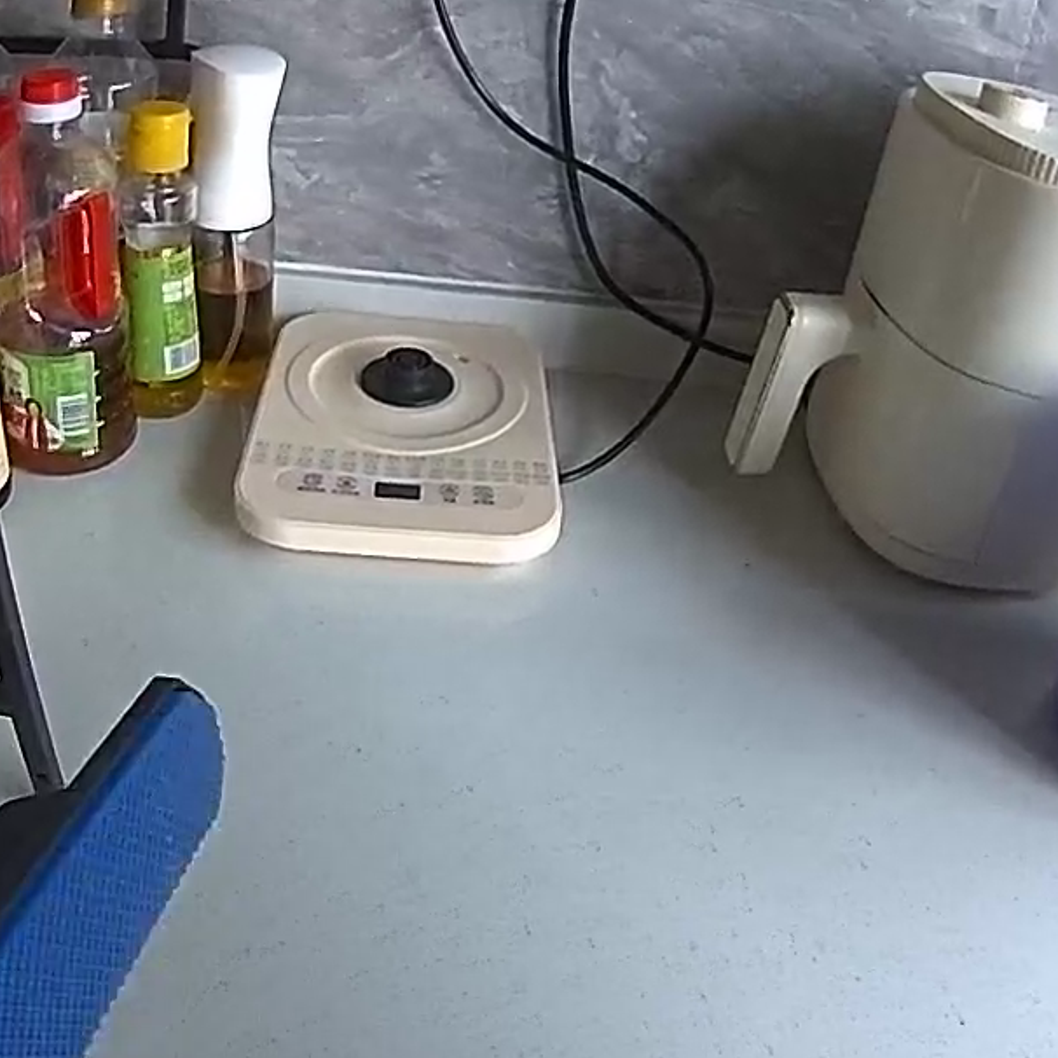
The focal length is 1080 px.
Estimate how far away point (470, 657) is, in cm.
48.6
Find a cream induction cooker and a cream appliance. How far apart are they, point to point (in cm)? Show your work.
Cream induction cooker: at (402, 437), depth ≈ 58.1 cm
Cream appliance: at (1053, 264), depth ≈ 49.1 cm
Difference in the image plane ≈ 34.2 cm
Depth difference = 58.1 - 49.1 = 9.0 cm
Straight-line distance = sqrt(difference in the image plane^2 + depth difference^2) = sqrt(34.2^2 + 9.0^2) = 35.4 cm
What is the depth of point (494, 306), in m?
0.71
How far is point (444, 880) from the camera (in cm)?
37.5
